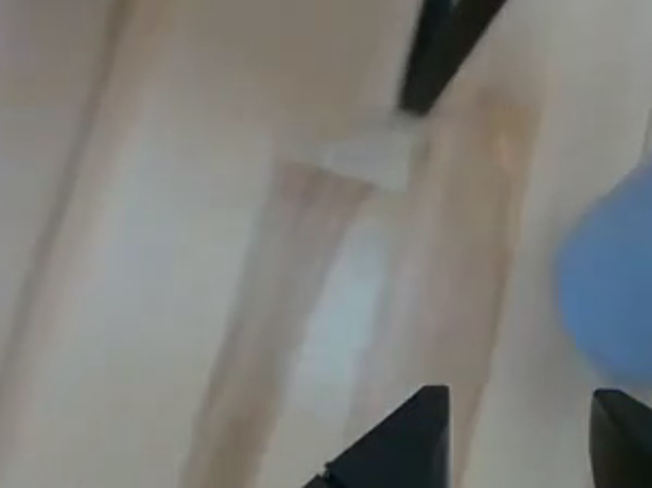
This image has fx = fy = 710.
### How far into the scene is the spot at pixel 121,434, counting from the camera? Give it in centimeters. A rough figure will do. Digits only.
22

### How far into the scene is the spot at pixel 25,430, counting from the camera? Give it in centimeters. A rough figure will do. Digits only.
22

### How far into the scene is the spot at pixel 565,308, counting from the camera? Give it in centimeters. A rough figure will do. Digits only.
24

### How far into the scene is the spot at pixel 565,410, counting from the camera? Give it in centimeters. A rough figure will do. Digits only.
23

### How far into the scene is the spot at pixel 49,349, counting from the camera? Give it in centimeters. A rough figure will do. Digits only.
22

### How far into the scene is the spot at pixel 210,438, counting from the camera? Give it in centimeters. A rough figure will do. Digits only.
22

